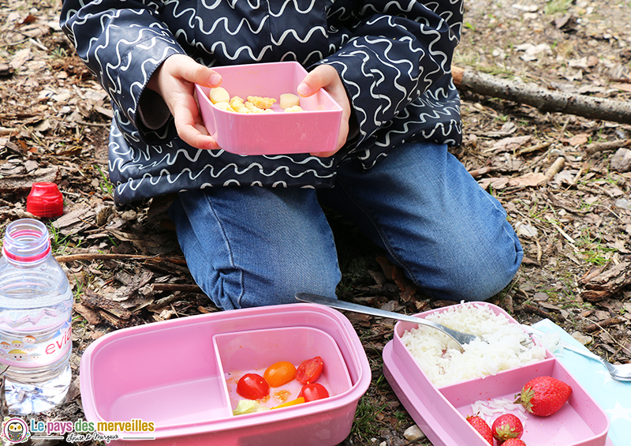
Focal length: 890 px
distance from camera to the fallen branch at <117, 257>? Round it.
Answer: around 32 inches
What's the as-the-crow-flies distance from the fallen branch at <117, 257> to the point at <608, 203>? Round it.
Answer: around 20 inches
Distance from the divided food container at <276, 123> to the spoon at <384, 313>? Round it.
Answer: around 7 inches
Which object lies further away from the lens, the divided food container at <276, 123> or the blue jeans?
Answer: the blue jeans
